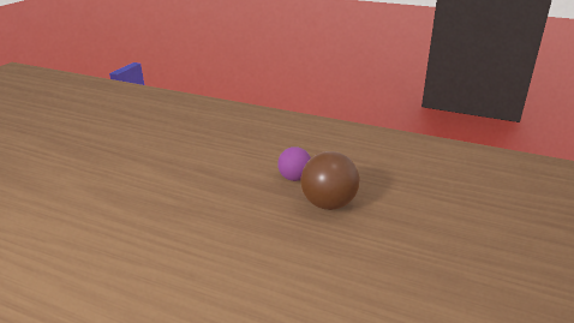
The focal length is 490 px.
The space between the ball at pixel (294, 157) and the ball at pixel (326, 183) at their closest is 18 millimeters.
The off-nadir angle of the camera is 60 degrees.
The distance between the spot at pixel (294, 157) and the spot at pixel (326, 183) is 82 millimeters.
